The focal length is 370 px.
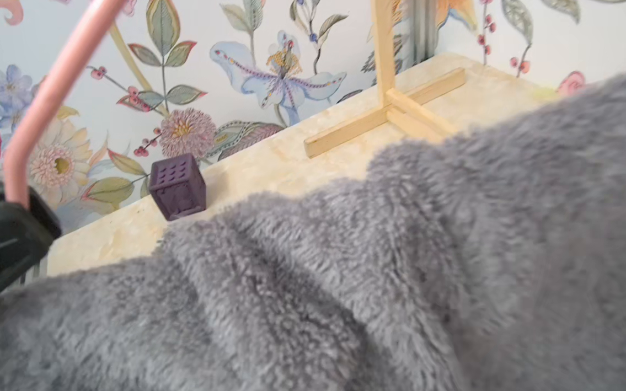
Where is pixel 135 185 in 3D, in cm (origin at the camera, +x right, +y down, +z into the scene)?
(-28.8, -1.3, 59.8)

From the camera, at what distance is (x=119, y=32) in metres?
0.50

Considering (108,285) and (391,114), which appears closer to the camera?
(108,285)

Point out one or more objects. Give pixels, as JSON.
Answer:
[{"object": "grey towel", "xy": [538, 275]}]

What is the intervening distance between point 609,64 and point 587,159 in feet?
1.56

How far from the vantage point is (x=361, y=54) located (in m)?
0.67

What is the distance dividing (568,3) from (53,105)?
567 millimetres

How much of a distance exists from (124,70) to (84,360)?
1.704 feet

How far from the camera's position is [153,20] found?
0.51 meters

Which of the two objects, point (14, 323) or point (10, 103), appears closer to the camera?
point (14, 323)

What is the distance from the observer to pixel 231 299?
0.08 m

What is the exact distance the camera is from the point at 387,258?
0.285 feet

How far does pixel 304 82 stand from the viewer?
649 millimetres

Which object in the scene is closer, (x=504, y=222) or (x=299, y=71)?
(x=504, y=222)

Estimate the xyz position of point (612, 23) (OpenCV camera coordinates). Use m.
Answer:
(0.337, -0.179, 0.432)

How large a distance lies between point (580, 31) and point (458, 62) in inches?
7.40

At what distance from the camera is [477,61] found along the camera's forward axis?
0.62m

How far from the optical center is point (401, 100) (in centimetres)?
51.0
